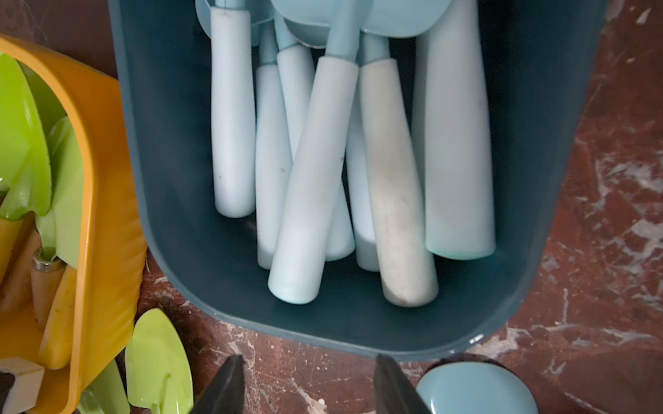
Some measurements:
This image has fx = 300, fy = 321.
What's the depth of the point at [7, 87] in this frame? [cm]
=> Depth: 16.9 cm.
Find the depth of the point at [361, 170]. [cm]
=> It's roughly 14.8 cm from the lens.
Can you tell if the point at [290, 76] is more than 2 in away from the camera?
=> yes
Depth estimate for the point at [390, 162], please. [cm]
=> Looks like 13.0 cm.
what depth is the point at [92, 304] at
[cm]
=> The point at [92, 304] sits about 17.9 cm away.
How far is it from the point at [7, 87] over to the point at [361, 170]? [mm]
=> approx 226 mm
